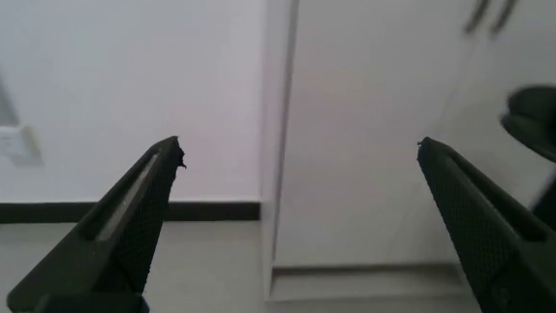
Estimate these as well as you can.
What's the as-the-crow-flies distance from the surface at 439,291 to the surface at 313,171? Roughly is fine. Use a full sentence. The distance from the surface at 439,291 to the surface at 313,171 is 46 cm.
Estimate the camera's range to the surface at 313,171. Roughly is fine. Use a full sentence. The surface at 313,171 lies at roughly 44 cm from the camera.
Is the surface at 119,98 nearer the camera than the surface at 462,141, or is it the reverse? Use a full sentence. In the depth comparison of the surface at 119,98 and the surface at 462,141, the closer one is the surface at 462,141.
